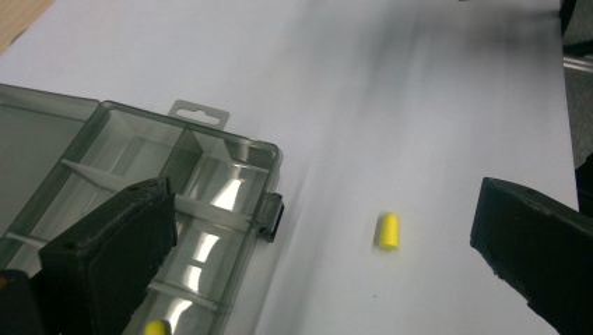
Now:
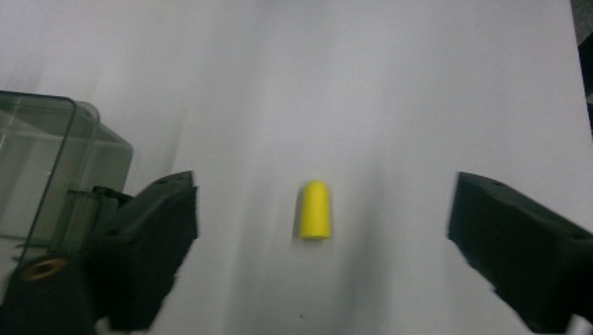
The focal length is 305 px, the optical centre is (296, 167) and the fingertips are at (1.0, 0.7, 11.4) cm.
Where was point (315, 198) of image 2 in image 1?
[390, 220]
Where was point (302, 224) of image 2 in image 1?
[381, 236]
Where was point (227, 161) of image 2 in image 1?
[334, 193]
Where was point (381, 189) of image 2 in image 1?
[430, 220]
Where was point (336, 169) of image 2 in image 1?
[403, 206]
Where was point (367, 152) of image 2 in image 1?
[423, 197]
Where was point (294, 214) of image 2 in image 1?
[374, 231]
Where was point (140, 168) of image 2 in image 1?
[281, 189]
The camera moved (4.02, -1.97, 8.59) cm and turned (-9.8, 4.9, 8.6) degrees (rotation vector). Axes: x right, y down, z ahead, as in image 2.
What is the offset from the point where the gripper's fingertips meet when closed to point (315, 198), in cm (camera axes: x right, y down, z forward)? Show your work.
Same point in image 1: (390, 220)
Lens distortion: small
Without the rotation = (390, 220) rotated by (9.8, -4.9, -8.6) degrees = (364, 155)
Parallax in x = 364 - 315 = 49 px
Pixels from centre = 364 - 296 = 68 px
Depth = (focal length · move right - pixels from centre · move ahead) / parallax = (305 · 4.02 - 68 · 8.59) / 49 = (1226.1 - 584.12) / 49 = 641.98 / 49 = 13.1 cm
Right of the camera = (x - centre x) · depth / focal length = (315 - 296) · 13.1 / 305 = 0.8 cm
Down from the camera = (y - centre y) · depth / focal length = (198 - 167) · 13.1 / 305 = 1.3 cm
Offset = (right, down, depth) - fingertips = (0.8, 1.3, 13.1) - (1.0, 0.7, 11.4) = (-0.2, 0.6, 1.7) cm
If I closed now, would that point be between the fingertips? no
